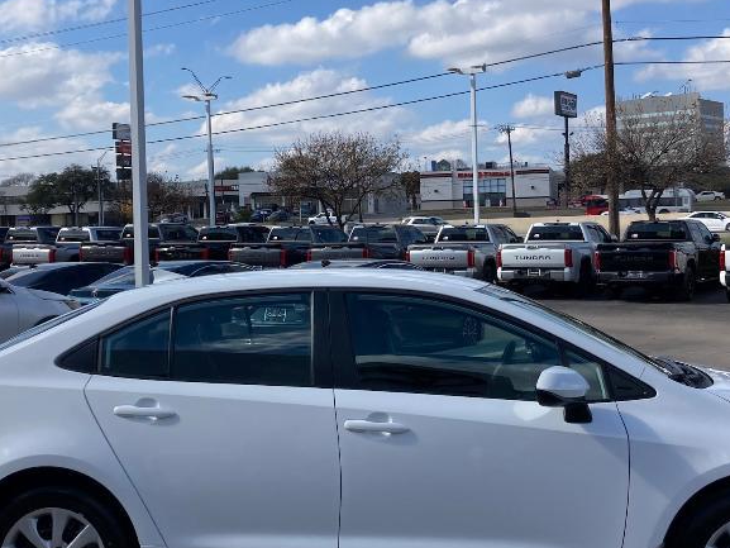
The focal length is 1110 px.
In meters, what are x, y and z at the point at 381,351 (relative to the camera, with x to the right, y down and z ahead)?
(0.07, 0.33, 4.81)

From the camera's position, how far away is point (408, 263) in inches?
909

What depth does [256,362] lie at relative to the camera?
4.85 meters

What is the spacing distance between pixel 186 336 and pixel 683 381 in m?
2.21

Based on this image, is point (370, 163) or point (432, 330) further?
point (370, 163)

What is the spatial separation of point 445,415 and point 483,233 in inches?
1043

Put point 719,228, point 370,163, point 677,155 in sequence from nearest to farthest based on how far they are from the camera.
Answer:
point 677,155 → point 370,163 → point 719,228

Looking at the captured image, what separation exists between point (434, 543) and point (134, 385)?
1460 millimetres

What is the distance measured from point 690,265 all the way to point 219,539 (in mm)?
23450

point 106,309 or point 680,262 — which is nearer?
point 106,309

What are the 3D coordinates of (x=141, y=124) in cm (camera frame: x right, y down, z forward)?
(-281, -188, 1393)

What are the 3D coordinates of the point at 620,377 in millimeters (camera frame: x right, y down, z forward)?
(1081, 438, 4673)

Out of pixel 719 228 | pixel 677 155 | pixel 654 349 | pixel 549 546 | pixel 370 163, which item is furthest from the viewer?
pixel 719 228

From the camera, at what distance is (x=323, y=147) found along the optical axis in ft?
164

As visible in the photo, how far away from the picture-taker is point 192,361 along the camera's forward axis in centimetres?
490

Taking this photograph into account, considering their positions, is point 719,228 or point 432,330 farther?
point 719,228

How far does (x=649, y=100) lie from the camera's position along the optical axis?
51.9 metres

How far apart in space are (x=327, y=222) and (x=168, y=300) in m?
45.9

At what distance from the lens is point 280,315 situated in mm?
4878

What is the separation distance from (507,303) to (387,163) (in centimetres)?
4716

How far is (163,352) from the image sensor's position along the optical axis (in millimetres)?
4936

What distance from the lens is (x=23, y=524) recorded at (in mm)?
4862

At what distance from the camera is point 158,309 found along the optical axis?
196 inches
